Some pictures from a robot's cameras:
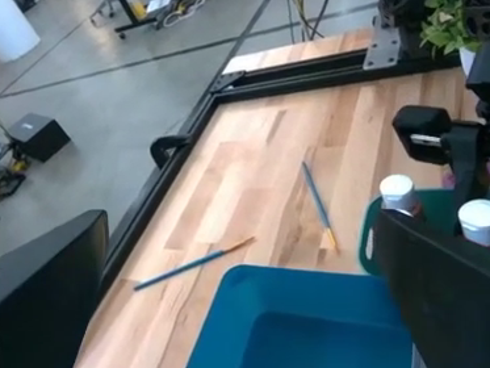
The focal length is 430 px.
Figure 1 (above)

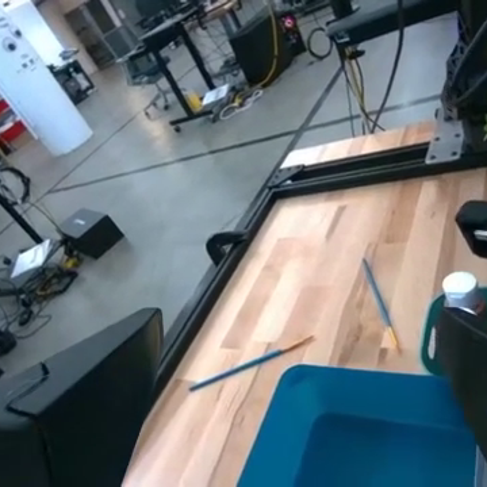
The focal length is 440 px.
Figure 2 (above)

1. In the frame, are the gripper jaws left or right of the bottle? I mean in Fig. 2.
left
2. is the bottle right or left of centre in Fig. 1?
right
